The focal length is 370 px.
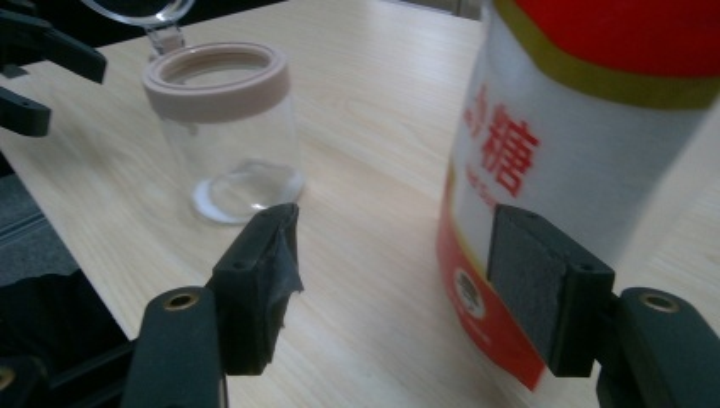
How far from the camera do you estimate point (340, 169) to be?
0.287m

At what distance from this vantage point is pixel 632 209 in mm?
101

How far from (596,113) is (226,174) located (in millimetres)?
187

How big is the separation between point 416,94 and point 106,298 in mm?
314

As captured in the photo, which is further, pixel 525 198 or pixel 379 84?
pixel 379 84

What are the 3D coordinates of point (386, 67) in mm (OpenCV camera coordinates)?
(32, -161, 435)

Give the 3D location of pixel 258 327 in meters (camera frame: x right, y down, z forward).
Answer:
(-0.019, 0.023, 0.070)

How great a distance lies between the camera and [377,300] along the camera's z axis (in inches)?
7.80

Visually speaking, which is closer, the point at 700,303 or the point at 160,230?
the point at 700,303

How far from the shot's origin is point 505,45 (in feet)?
0.353

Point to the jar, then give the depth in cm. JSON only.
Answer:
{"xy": [233, 128], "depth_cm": 19.9}

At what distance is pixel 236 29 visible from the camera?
561mm

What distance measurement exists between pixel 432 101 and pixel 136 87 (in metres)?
0.331

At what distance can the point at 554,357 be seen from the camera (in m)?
0.074

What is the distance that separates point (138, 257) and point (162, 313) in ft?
0.644

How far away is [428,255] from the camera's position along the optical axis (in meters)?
0.219

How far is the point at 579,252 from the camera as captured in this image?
0.074 m

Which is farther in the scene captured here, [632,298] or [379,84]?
[379,84]

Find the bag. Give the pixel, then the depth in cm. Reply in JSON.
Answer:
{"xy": [586, 128], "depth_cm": 9.3}
